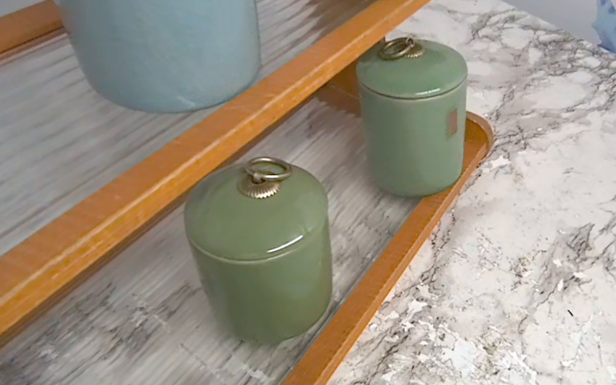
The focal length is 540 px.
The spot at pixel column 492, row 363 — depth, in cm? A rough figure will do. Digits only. 33
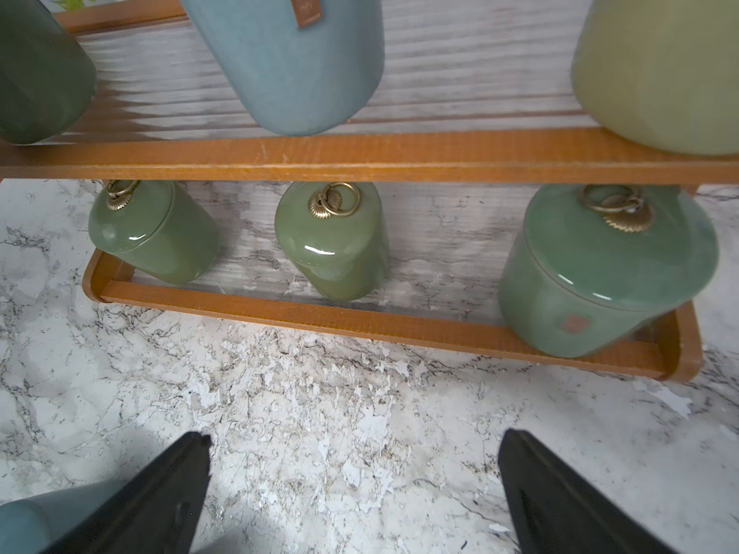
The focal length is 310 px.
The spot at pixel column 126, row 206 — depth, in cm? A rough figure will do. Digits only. 22
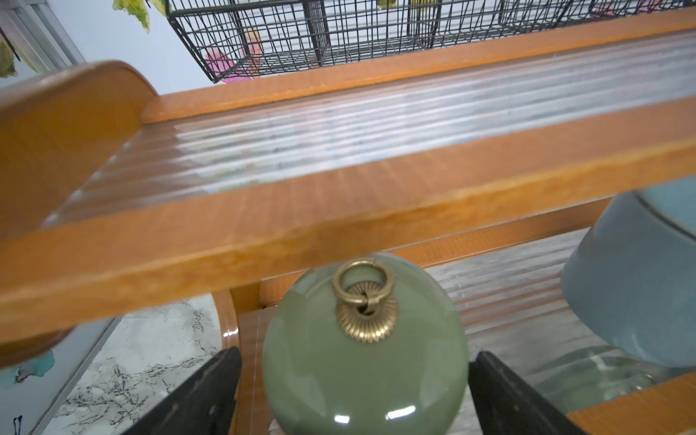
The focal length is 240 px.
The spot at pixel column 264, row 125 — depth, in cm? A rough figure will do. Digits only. 9
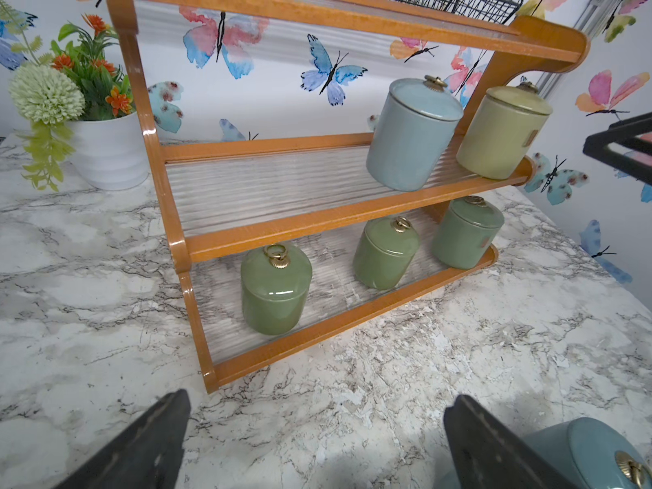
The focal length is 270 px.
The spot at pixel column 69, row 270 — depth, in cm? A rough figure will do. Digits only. 33
